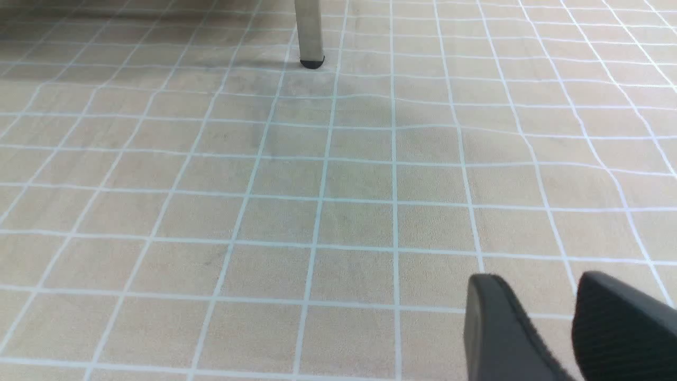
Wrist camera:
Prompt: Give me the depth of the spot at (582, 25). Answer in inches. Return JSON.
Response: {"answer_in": 20.3}

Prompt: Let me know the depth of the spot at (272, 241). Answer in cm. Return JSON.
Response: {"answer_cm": 28.6}

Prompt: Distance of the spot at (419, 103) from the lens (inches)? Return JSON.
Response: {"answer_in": 15.7}

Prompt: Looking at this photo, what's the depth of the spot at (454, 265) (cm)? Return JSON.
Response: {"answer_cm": 27.5}

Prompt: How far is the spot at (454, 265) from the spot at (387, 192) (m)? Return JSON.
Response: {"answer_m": 0.070}

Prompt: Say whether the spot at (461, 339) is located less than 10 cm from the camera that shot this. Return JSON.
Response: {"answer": false}

